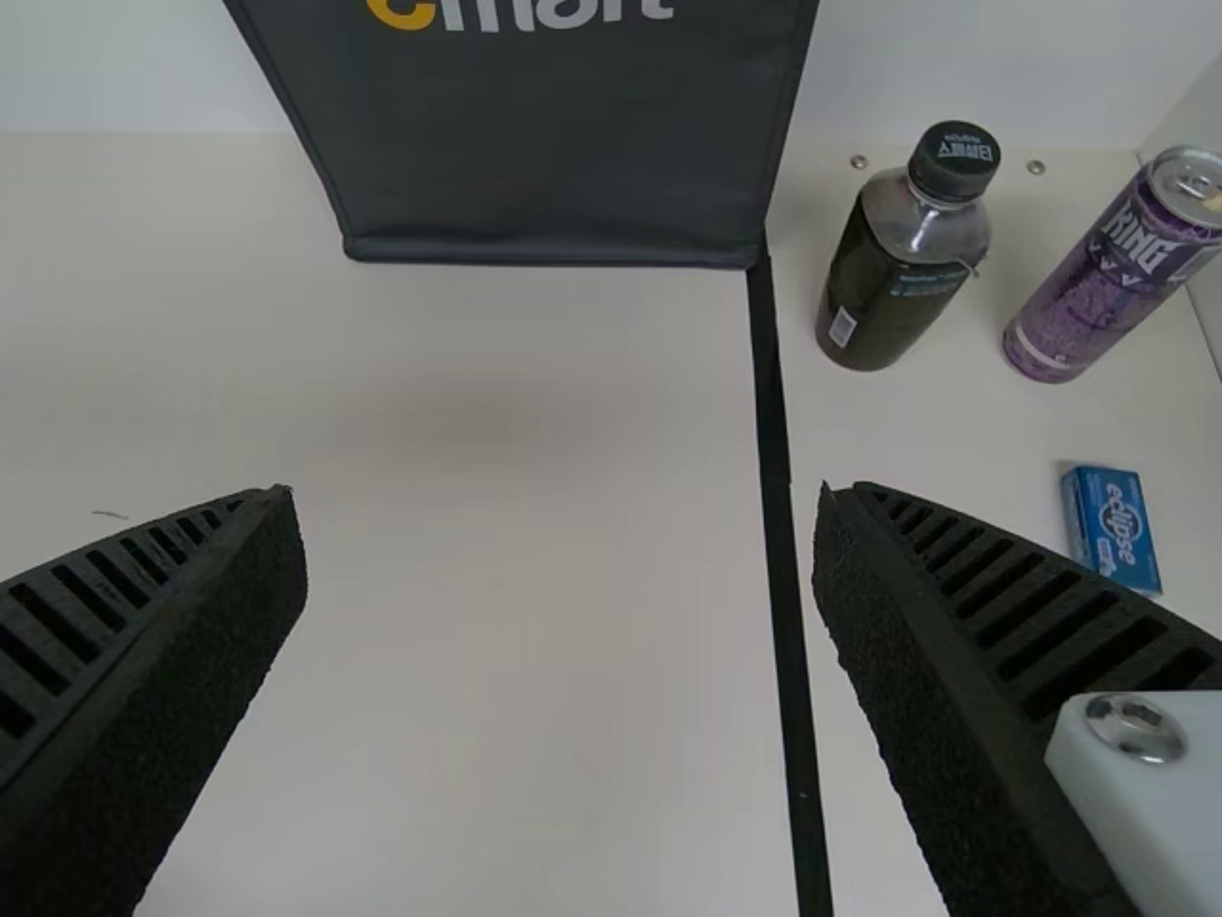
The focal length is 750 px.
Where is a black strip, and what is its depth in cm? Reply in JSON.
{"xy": [766, 352], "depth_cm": 51.4}
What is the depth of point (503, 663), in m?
0.424
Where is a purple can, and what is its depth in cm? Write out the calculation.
Position in the image: (1156, 237)
Endpoints: (1088, 231), (1160, 302)
Apparent size = √((1160 - 1088)² + (302 - 231)²) = 101 px
Physical size ≈ 5.6 cm
Distance = focal length · physical size / apparent size = 750 · 5.6 / 101 = 41.6 cm
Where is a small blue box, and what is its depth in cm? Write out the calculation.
Position in the image: (1104, 505)
Endpoints: (1071, 540), (1147, 525)
Apparent size = √((1147 - 1071)² + (540 - 525)²) = 77 px
Physical size ≈ 4.4 cm
Distance = focal length · physical size / apparent size = 750 · 4.4 / 77 = 42.9 cm
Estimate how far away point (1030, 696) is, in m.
0.071
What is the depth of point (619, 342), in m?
0.515
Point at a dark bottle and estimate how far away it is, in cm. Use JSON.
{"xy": [919, 230], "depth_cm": 39.3}
